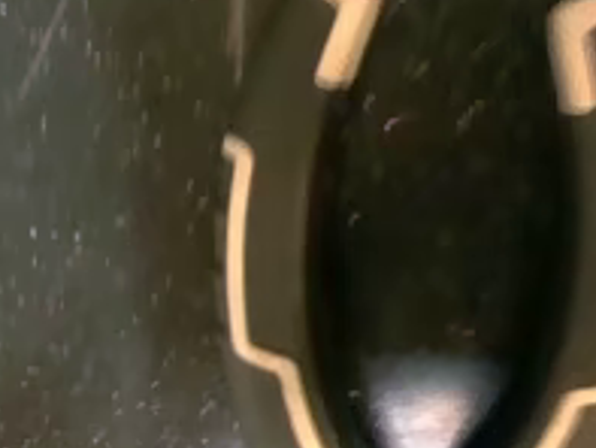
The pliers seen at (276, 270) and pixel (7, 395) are fifty millimetres apart.
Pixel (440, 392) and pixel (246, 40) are fifty-seven millimetres apart.
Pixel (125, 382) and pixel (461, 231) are fifty-four millimetres apart.
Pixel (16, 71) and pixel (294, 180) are forty-four millimetres apart.
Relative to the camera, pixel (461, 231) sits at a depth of one hundred thirty-seven millimetres.
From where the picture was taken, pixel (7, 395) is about one hundred fifty-two millimetres away.
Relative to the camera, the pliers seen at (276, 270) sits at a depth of one hundred twenty-seven millimetres.
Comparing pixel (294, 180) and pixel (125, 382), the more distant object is pixel (125, 382).
